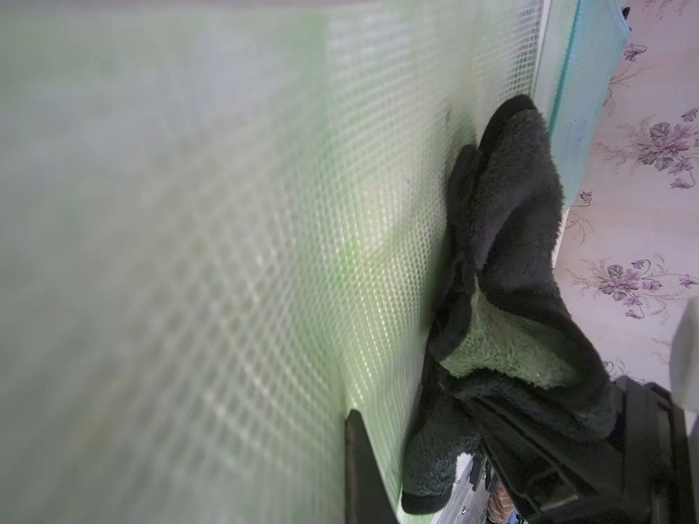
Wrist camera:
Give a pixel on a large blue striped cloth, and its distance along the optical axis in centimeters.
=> not in frame
Point to the fluffy cloth.
=> (x=513, y=271)
